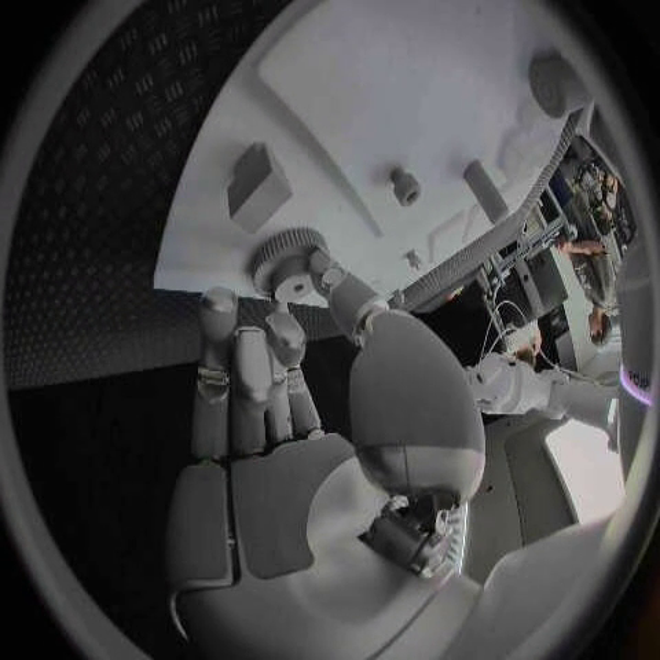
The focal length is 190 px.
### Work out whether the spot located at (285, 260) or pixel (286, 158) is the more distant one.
The spot located at (285, 260)

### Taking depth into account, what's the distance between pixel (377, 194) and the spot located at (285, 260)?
0.067 m

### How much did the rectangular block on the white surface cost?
Can't tell from the photo.

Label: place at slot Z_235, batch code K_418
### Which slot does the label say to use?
Slot Z_235

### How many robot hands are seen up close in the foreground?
There is one robot hand up close in the foreground.

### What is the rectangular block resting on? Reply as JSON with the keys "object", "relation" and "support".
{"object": "rectangular block", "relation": "on", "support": "white surface"}

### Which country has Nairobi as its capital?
Nairobi is the capital of Kenya.

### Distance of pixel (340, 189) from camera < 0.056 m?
No

